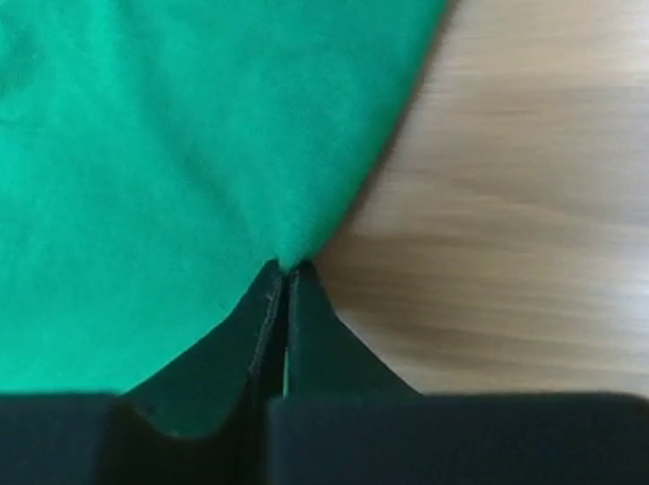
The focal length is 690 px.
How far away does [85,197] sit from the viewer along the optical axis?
0.16m

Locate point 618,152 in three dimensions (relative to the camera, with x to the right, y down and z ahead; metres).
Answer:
(0.055, -0.017, 0.128)

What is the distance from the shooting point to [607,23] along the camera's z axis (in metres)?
0.12

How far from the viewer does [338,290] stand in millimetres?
155

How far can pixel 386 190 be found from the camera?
0.469 ft

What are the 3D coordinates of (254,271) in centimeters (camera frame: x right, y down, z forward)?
(-1.6, 0.6, 15.5)

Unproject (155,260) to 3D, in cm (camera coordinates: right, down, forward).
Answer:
(-3.9, 0.4, 16.1)

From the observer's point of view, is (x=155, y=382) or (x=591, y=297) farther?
(x=591, y=297)

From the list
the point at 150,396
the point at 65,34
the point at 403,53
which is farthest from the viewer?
the point at 65,34

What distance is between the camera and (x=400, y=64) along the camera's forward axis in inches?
5.14

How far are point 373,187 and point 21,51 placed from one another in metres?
0.09

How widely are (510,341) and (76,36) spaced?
11.5 centimetres

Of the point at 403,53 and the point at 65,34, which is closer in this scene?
the point at 403,53

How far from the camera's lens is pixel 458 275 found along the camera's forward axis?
0.14 meters

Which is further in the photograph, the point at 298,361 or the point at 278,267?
the point at 278,267

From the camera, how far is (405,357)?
156 millimetres

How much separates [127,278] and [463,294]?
79mm

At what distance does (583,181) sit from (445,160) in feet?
0.09

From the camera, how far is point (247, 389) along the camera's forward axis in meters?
0.08

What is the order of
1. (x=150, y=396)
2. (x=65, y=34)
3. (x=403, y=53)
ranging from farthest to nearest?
1. (x=65, y=34)
2. (x=403, y=53)
3. (x=150, y=396)

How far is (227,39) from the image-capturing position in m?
0.14

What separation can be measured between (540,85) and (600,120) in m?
0.01

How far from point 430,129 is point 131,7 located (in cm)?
6.8
